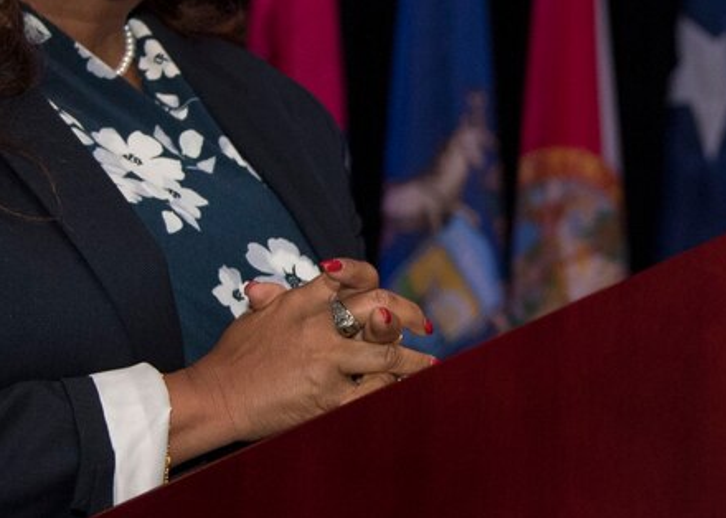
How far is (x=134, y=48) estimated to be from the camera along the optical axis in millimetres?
1880

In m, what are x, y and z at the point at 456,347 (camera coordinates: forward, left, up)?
(3.76, -0.20, -0.18)

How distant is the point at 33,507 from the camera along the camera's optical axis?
4.15ft

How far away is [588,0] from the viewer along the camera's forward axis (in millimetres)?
3959

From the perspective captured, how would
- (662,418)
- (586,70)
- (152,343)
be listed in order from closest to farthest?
(662,418)
(152,343)
(586,70)

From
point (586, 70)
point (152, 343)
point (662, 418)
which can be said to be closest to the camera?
point (662, 418)

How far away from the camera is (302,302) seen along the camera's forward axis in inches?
51.4

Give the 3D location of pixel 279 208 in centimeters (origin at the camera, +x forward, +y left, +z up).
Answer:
(180, 8, 5)

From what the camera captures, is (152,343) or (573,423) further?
(152,343)

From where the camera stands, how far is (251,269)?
1680 mm

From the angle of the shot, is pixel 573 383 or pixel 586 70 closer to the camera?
pixel 573 383

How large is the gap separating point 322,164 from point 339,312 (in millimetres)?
645

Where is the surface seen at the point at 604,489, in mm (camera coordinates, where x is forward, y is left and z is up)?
(910, -122, -116)

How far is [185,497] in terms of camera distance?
104cm

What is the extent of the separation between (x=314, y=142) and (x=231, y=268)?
0.32m

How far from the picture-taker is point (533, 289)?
12.7 ft

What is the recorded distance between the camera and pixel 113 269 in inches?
57.2

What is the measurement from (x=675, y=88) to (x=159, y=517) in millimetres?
3243

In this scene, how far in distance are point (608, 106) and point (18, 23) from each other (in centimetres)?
251

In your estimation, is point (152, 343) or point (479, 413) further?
point (152, 343)

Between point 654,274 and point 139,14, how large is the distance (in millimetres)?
1187

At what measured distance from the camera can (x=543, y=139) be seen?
154 inches

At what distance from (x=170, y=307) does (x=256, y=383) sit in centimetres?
21
